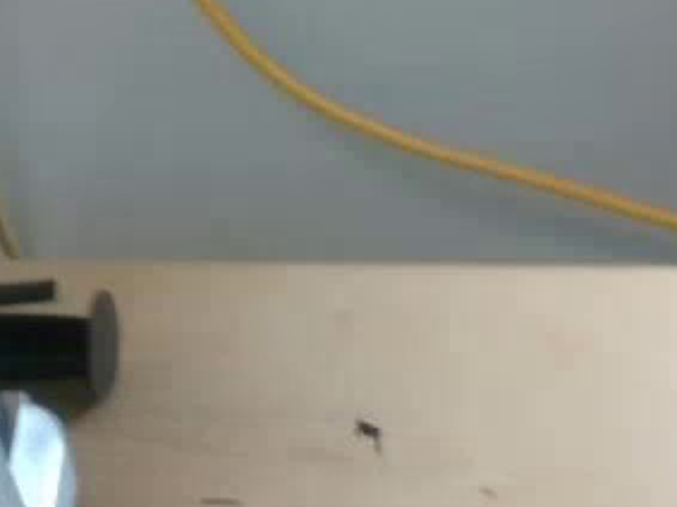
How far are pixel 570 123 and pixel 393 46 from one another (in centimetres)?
15.6

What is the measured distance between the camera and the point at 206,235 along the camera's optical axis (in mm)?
1323

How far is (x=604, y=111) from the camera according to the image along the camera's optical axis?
1180mm

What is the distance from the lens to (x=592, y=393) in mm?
667

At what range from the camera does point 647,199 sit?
4.084ft

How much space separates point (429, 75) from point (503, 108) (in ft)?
0.219

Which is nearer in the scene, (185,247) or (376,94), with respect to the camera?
(376,94)

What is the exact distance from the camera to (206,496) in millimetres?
625

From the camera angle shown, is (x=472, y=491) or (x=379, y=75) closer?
(x=472, y=491)

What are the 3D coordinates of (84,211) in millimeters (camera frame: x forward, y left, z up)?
(1313, 229, 39)

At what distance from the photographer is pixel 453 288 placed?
2.336ft

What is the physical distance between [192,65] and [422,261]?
0.293 m

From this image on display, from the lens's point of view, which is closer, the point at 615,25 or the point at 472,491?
the point at 472,491

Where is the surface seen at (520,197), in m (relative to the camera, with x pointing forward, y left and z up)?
(1.262, -0.152, 0.046)

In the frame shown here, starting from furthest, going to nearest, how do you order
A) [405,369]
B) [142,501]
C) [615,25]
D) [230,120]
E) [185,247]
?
[185,247]
[230,120]
[615,25]
[405,369]
[142,501]

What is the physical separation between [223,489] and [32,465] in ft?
0.330

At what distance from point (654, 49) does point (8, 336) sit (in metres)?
0.635

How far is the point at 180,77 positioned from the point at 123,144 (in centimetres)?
9.6

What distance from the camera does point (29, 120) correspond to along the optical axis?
123.6 centimetres

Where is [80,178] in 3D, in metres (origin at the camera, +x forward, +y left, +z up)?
(1.282, 0.227, 0.067)

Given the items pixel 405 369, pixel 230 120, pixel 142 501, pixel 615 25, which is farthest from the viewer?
pixel 230 120

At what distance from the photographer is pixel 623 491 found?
0.630 metres

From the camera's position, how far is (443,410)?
66.0 cm
